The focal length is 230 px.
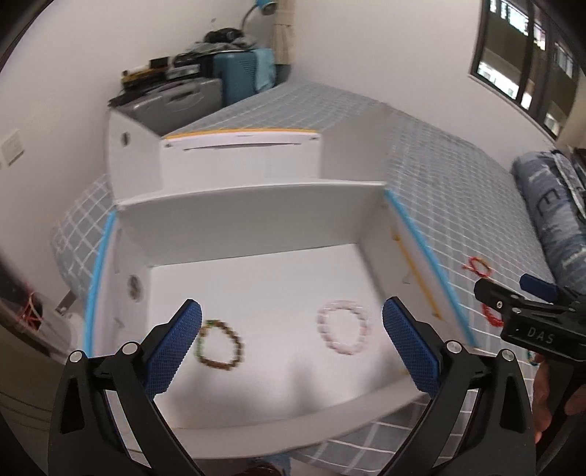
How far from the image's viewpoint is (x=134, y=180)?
0.797 feet

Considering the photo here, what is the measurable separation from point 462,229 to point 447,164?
17.16 inches

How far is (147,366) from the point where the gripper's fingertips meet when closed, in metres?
0.089

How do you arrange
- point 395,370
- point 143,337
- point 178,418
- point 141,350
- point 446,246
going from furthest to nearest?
point 446,246 → point 395,370 → point 143,337 → point 178,418 → point 141,350

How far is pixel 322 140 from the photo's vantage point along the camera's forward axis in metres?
0.455

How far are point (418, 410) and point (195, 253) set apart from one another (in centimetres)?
35.7

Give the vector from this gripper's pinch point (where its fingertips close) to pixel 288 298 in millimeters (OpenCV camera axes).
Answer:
(-4, 40, 150)

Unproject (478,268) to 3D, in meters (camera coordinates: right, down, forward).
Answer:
(0.403, 0.060, 0.359)

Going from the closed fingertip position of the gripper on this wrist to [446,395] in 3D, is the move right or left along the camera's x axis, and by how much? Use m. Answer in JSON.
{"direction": "right", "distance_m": 0.045}

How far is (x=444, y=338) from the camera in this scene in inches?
7.12

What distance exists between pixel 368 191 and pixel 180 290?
0.276 meters

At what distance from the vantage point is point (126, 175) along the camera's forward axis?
22.0cm

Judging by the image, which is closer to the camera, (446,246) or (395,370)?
(395,370)

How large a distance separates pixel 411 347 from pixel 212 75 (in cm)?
110.5

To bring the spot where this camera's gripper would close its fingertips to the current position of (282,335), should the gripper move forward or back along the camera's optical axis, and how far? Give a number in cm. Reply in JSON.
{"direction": "forward", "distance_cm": 11.7}

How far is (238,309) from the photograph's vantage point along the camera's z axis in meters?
0.262

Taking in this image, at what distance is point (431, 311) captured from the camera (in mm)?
203

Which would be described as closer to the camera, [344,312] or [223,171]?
[344,312]

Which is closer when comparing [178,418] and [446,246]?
[178,418]

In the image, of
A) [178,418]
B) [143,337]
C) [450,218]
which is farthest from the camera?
[450,218]

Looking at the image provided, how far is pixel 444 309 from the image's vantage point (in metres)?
0.184

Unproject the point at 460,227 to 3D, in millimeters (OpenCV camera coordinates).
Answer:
(430, -31, 452)

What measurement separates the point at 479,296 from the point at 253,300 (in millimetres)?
246

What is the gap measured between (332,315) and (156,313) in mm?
226

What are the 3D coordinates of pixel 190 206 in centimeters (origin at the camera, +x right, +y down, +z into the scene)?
(-10.8, -3.6, 22.2)

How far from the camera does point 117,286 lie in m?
0.174

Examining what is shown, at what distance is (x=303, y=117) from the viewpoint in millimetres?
761
